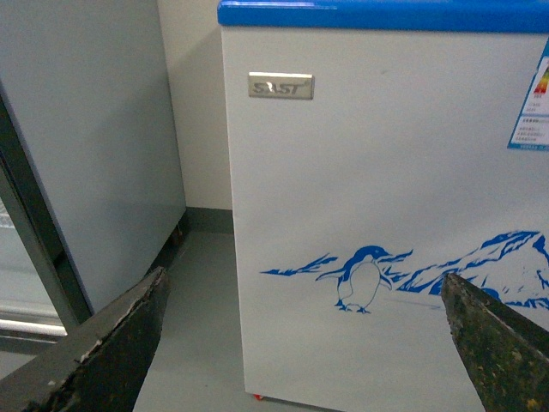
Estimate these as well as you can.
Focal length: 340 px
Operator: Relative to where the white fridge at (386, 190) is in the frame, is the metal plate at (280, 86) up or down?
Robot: up
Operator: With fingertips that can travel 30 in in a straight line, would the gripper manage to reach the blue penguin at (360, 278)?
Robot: Yep
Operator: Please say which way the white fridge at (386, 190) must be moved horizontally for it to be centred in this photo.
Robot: left
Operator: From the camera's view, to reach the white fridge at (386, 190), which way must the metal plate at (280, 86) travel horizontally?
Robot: right
